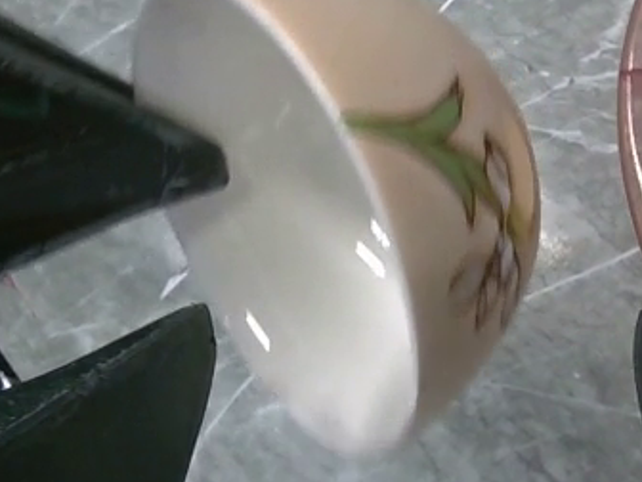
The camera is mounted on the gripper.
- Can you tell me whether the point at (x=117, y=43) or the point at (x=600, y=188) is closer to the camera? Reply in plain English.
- That's the point at (x=600, y=188).
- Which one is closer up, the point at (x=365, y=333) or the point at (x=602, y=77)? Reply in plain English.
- the point at (x=365, y=333)
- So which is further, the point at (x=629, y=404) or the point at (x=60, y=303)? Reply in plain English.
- The point at (x=60, y=303) lies farther out.
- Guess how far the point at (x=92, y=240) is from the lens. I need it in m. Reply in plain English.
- I'd estimate 0.52 m.
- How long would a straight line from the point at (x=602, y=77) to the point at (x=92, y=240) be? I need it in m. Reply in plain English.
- The distance is about 0.34 m.
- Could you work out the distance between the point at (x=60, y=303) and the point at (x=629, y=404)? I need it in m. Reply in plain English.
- It comes to 0.36 m.
